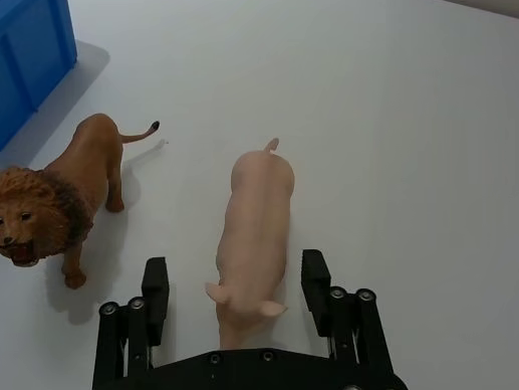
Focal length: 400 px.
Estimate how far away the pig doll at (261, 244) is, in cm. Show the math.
Physical span ~ 3.0 cm
Edges: (220, 241), (287, 246)
Apparent span = sqrt((287 - 220)**2 + (246 - 241)**2) = 67 px
Depth = focal length * physical span / apparent span = 400 * 3.0 / 67 = 17.9 cm
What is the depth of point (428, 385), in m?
0.172
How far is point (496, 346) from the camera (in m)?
0.186
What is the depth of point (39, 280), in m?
0.182
